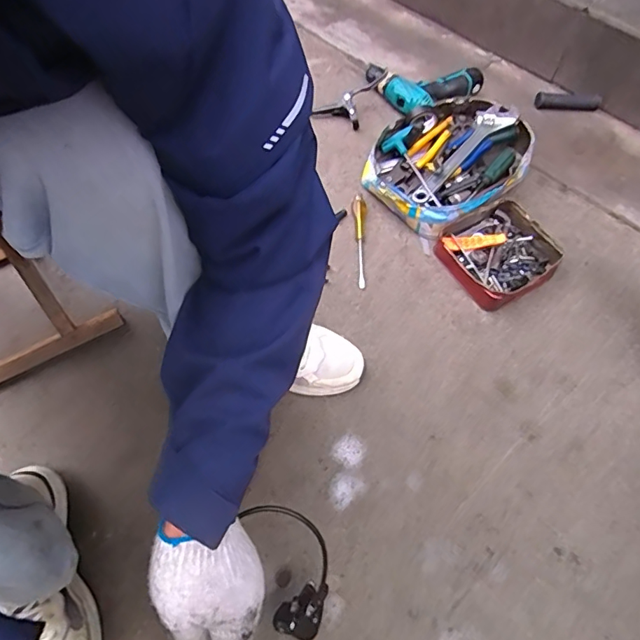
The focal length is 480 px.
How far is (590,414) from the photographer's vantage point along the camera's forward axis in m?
0.70

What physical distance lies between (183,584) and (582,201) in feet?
3.06

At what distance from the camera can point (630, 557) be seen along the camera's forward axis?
60.7cm

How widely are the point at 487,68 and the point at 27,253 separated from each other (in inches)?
46.53

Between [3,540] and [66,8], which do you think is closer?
[66,8]

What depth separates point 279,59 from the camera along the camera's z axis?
26.4 centimetres

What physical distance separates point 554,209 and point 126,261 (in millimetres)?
821

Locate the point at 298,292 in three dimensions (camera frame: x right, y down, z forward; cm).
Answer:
(-1.6, -2.1, 36.3)

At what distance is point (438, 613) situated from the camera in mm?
576

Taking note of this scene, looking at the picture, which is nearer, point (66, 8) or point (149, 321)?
point (66, 8)

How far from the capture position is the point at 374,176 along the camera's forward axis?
2.801 ft

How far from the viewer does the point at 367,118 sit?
100.9 centimetres

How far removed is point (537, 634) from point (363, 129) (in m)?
0.90

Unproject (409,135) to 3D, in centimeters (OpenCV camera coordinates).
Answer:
(16.8, -34.7, 89.7)

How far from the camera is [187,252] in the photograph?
14.24 inches

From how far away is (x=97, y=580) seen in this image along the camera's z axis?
59.6 centimetres

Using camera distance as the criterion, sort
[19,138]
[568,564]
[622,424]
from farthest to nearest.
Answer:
[622,424]
[568,564]
[19,138]

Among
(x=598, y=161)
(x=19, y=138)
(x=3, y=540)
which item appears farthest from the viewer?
(x=598, y=161)

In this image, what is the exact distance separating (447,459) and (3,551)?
51.6 cm

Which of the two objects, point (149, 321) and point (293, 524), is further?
point (149, 321)

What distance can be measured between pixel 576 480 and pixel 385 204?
1.754 ft

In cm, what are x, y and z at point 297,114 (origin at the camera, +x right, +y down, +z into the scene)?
(-1.4, -12.3, 28.4)

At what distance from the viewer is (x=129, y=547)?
616 mm
